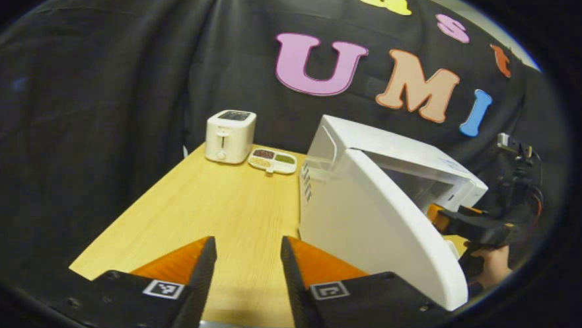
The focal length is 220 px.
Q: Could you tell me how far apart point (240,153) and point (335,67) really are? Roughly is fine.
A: 0.46 meters
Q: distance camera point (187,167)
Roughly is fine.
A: 0.56 meters
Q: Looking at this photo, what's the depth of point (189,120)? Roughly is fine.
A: 0.76 meters
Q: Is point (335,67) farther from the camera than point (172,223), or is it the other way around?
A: Point (335,67)
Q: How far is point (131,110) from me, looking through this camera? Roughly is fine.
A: 0.50 meters
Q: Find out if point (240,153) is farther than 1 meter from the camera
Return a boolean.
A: False
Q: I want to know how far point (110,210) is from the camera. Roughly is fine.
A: 0.52 meters
